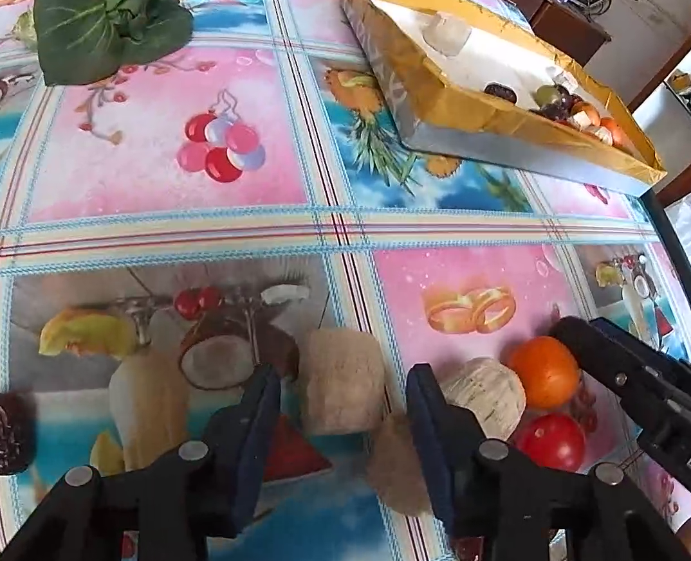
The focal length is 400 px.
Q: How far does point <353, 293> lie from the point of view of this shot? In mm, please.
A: 156 mm
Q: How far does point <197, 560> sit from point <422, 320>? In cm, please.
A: 12.8 cm
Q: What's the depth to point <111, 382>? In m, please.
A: 0.111 m
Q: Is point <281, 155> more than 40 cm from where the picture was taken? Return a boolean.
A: false
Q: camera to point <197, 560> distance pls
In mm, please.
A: 50 mm
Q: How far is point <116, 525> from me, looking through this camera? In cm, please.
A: 6.1 cm
